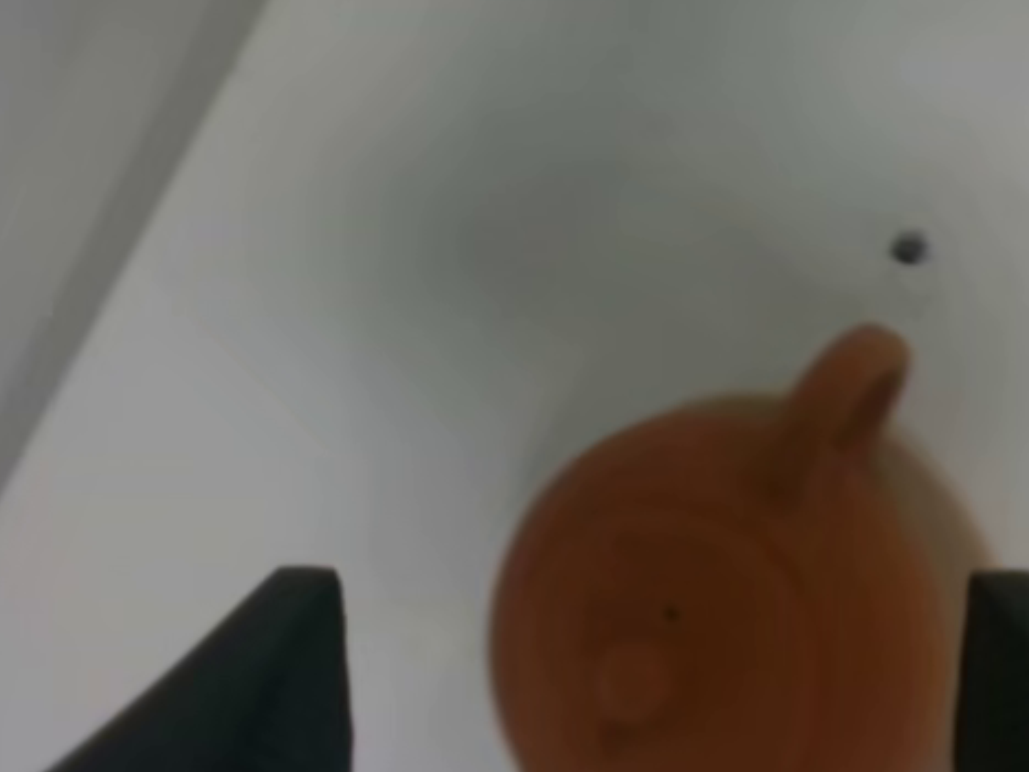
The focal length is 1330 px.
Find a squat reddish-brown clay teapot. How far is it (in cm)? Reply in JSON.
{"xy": [720, 634], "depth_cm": 22.9}
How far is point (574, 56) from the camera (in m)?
0.342
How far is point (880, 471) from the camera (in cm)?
27.6
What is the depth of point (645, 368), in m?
0.322
